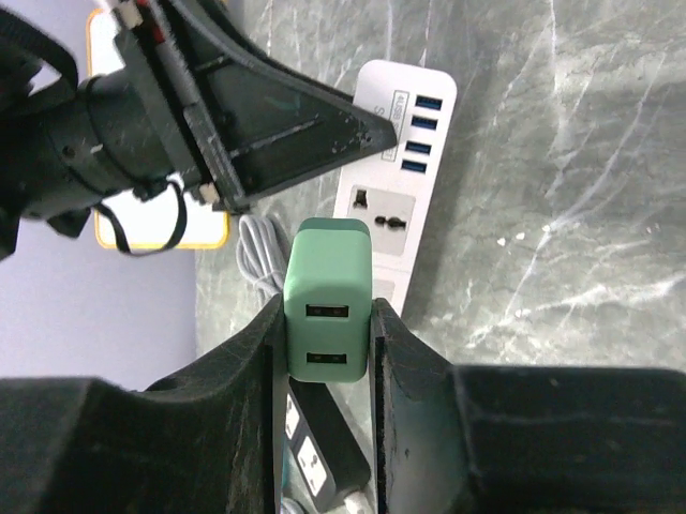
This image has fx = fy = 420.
**Along the viewing direction, how far away is the plug at x=327, y=300? Reply in plain English.**
About 0.126 meters.

**Is the spot at x=562, y=41 in front of the spot at x=488, y=208, as seen from the camera?**
yes

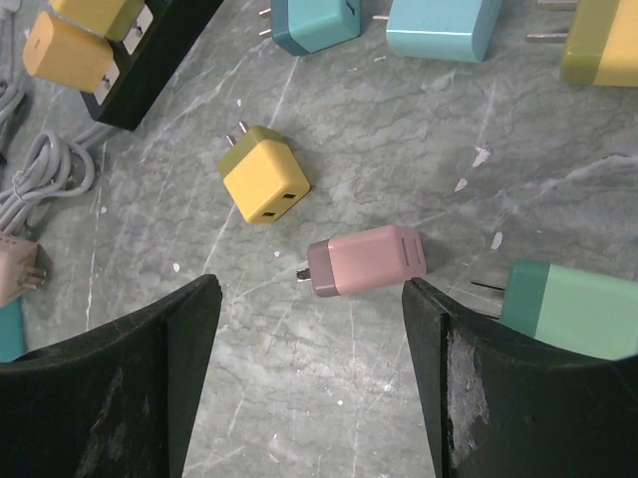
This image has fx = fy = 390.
**Along the viewing direction, how far away is the loose pink plug at x=367, y=261? Reply in plain English.**
About 0.170 meters.

**Is the spot at x=436, y=340 in front of the strip at x=150, y=60, as seen from the camera?**
yes

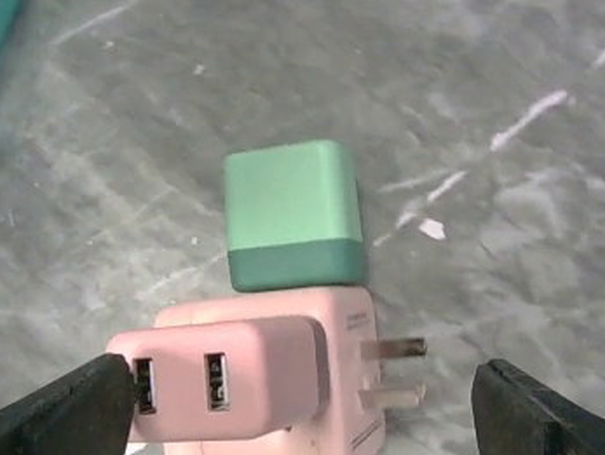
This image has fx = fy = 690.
**Along the viewing direction, how far away is the pale pink cube socket adapter at x=281, y=450? Reply in plain English.**
About 0.184 meters.

